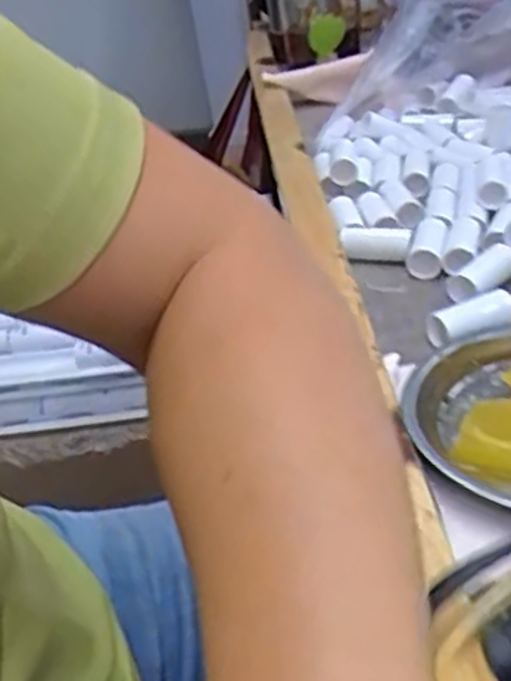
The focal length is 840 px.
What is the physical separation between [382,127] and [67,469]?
1.318ft

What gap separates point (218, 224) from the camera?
269mm

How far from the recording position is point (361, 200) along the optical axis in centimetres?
58.1

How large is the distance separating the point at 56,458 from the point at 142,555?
0.859 feet

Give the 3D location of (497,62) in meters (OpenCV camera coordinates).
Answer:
(0.217, -0.250, 0.731)

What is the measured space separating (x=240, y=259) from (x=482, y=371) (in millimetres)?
189

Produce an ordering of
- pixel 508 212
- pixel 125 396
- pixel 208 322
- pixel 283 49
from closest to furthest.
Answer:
pixel 208 322, pixel 508 212, pixel 125 396, pixel 283 49

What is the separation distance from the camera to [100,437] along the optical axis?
74.8cm

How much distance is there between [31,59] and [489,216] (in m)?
0.358

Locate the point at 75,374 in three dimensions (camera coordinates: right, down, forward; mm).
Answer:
(-156, 28, 739)

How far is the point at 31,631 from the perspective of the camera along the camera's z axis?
341 mm

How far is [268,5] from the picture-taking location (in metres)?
0.959

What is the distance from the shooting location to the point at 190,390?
0.250 meters

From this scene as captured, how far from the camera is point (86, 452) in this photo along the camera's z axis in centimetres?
75.0

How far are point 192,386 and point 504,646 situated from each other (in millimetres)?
124

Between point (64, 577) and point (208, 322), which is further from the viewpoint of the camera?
point (64, 577)

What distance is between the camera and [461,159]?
0.621m

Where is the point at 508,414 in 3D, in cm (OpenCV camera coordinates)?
(11.2, 3.2, 37.2)

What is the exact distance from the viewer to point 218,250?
10.36 inches

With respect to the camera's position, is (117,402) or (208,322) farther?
(117,402)

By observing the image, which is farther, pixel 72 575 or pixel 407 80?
pixel 407 80

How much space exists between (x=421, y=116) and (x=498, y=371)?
1.195ft

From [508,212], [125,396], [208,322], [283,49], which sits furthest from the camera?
[283,49]
